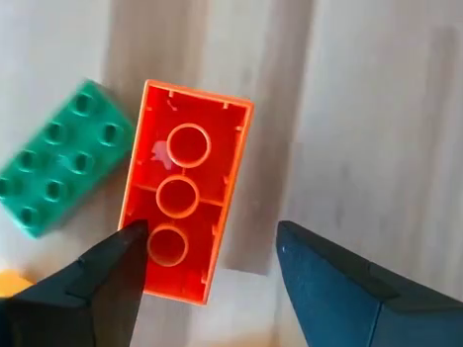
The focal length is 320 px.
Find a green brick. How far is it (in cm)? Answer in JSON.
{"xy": [78, 147], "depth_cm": 12.6}
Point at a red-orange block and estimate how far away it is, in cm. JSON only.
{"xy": [194, 122], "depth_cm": 10.7}
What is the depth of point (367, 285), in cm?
6.4
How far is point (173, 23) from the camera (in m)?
0.140
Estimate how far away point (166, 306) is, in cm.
14.9
